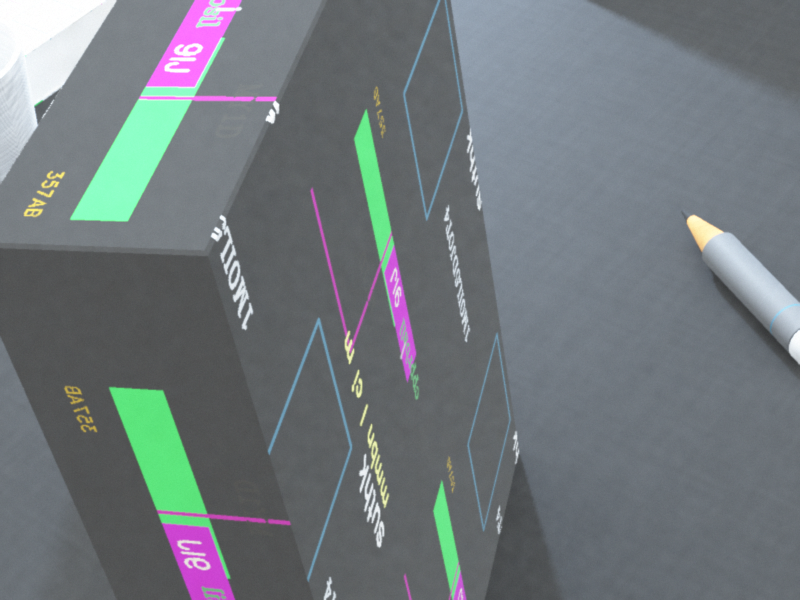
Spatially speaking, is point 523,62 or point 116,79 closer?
point 116,79

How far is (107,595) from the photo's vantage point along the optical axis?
620 millimetres

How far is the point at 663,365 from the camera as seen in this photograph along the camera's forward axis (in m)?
0.67

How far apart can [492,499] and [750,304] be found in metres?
0.15

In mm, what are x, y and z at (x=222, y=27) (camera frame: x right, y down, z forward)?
(-42, -65, 382)

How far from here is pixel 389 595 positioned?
0.46 meters

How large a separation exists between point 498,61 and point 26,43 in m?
0.26

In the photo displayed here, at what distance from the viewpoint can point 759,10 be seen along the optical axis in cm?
84.6

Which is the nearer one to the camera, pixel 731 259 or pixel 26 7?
pixel 731 259

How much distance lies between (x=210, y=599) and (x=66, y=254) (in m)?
0.12

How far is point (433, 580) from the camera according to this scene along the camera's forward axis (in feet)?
1.68

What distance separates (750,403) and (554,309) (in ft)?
0.33

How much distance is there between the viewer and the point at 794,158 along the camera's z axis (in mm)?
752

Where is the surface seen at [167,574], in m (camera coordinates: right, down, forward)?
(-0.058, 0.069, 0.402)

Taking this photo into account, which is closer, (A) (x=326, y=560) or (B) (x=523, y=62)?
(A) (x=326, y=560)

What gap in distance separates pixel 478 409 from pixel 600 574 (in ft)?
0.27

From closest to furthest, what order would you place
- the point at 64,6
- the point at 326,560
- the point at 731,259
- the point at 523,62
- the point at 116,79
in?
the point at 116,79 → the point at 326,560 → the point at 731,259 → the point at 523,62 → the point at 64,6

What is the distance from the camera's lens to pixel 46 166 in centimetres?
35.0

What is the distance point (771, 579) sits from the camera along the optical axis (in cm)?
57.9

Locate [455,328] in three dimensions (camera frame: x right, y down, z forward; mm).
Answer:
(18, 9, 527)

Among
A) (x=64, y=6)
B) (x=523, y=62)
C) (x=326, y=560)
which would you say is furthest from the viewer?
(x=64, y=6)

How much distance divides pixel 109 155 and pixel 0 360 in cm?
40.5

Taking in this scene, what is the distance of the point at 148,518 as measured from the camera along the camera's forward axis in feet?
1.27
